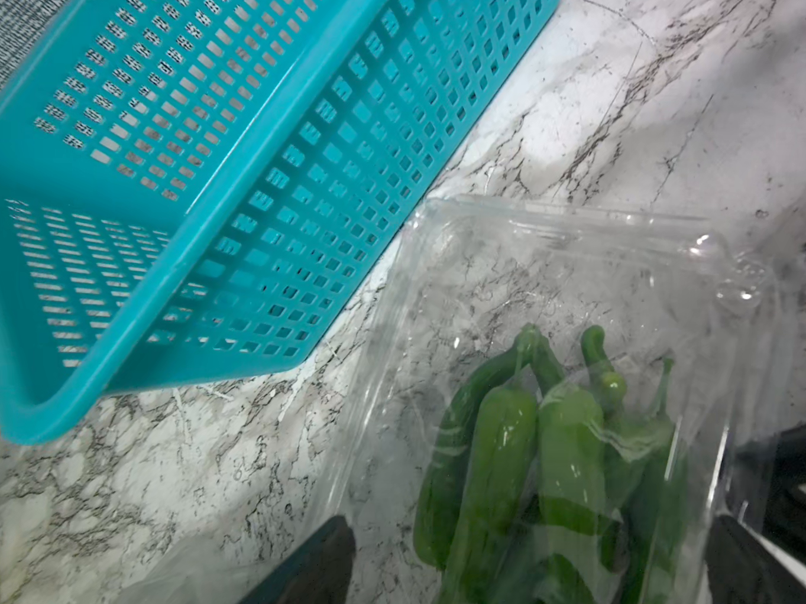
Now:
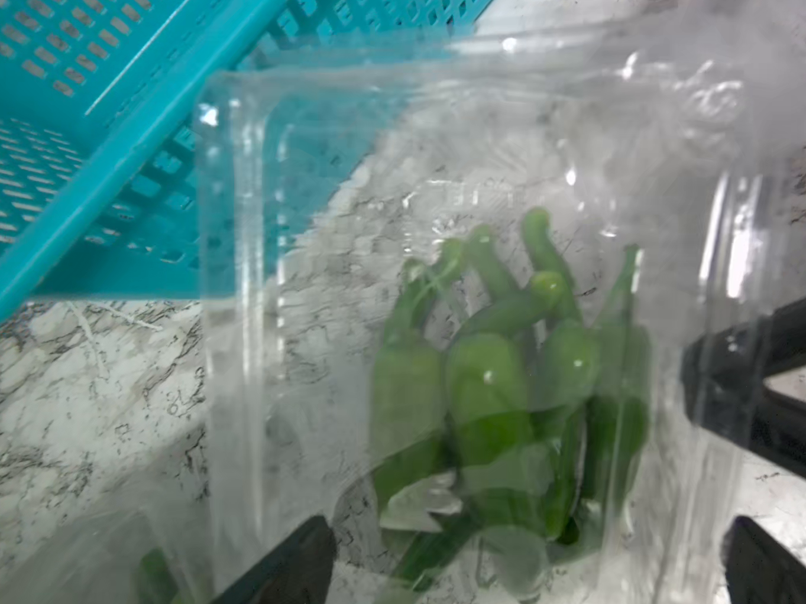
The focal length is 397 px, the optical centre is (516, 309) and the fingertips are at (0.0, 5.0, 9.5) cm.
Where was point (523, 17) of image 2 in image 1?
[545, 79]
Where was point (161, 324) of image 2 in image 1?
[232, 395]
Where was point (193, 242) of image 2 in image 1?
[244, 328]
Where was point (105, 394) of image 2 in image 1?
[188, 459]
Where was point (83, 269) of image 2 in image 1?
[151, 363]
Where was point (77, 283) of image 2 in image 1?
[146, 377]
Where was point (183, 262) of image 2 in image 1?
[234, 349]
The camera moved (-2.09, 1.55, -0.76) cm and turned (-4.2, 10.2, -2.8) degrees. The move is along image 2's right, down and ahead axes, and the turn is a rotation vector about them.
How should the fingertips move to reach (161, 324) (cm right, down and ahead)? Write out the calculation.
Match in image 1: (232, 395)
Lens distortion: small
Corrected for the turn = (232, 395) rotated by (4.2, -10.2, 2.8) degrees = (109, 359)
Disparity in x = 109 - 161 = -52 px
Pixels from centre = 109 - 516 = -407 px
Depth = (focal length × move right - pixels from centre × move ahead) / disparity = (397 × (-2.09) - (-407) × (-0.76)) / (-52) = (-829.73 - 309.32) / (-52) = -1139.05 / (-52) = 21.9 cm
Right of the camera = (x - centre x) × depth / focal length = (161 - 516) × 21.9 / 397 = -19.6 cm
Down from the camera = (y - centre y) × depth / focal length = (324 - 309) × 21.9 / 397 = 0.8 cm
From the fingertips = (right, down, depth) - fingertips = (-19.6, 0.8, 21.9) - (0.0, 5.0, 9.5) = (-19.6, -4.2, 12.4) cm
Would closing now pinch that exact spot? no
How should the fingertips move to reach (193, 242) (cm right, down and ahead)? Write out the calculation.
Match in image 1: (244, 328)
Lens distortion: small
Corrected for the turn = (244, 328) rotated by (4.2, -10.2, 2.8) degrees = (124, 282)
Disparity in x = 124 - 193 = -69 px
Pixels from centre = 124 - 516 = -392 px
Depth = (focal length × move right - pixels from centre × move ahead) / disparity = (397 × (-2.09) - (-392) × (-0.76)) / (-69) = (-829.73 - 297.92) / (-69) = -1127.65 / (-69) = 16.3 cm
Right of the camera ≈ -13.3 cm
Down from the camera ≈ -2.6 cm
From the fingertips = (right, down, depth) - fingertips = (-13.3, -2.6, 16.3) - (0.0, 5.0, 9.5) = (-13.3, -7.6, 6.8) cm
Would closing now pinch that exact spot? no
